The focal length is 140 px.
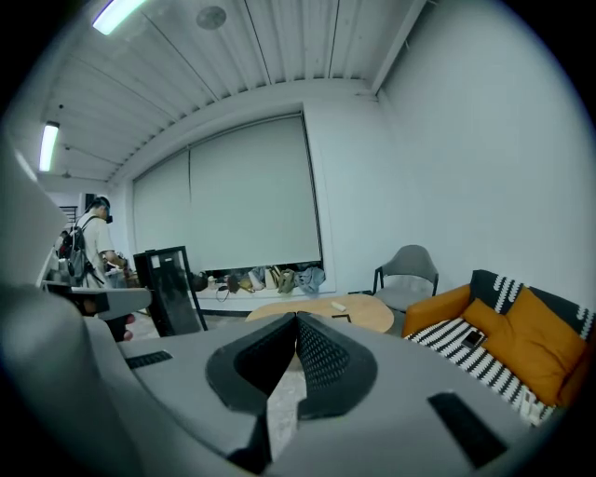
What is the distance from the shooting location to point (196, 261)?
182.1 centimetres

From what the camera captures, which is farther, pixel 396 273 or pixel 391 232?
pixel 391 232

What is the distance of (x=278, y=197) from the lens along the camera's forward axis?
66.10 inches

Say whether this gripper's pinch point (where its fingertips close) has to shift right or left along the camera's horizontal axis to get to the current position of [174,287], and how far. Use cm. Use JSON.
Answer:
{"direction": "left", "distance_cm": 116.3}

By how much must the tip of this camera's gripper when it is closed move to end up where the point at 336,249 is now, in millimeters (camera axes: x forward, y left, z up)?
(1395, -426, -38)

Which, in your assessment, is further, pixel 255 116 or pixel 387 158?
pixel 255 116

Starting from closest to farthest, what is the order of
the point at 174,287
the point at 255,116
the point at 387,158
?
the point at 174,287 < the point at 387,158 < the point at 255,116

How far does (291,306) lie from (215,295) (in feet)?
3.816

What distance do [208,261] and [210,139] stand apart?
5.974 ft

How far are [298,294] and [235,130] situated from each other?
7.802 ft

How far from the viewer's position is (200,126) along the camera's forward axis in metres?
1.459

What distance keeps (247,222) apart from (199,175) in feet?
3.501

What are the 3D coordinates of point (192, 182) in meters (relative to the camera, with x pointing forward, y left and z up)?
(1.732, 1.570, 0.874)

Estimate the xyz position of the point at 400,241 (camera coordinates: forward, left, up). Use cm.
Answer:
(143.8, -119.7, -1.1)

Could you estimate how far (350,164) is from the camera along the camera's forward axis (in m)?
1.426

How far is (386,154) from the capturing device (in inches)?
54.36

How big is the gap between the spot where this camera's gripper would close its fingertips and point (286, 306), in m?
1.051

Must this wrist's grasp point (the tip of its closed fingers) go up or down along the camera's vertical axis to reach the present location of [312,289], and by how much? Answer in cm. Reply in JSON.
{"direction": "down", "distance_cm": 47.0}

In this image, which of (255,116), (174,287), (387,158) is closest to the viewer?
(174,287)

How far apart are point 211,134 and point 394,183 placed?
2.605 meters

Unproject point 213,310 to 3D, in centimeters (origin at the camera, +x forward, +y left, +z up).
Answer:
(166.3, 115.6, -95.9)

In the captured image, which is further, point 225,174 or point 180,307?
point 225,174

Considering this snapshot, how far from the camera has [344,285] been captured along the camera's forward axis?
1524mm

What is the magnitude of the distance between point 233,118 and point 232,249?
1.797m

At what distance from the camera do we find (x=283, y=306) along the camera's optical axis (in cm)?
105.0

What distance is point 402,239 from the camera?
1435 mm

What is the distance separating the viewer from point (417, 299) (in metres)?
0.832
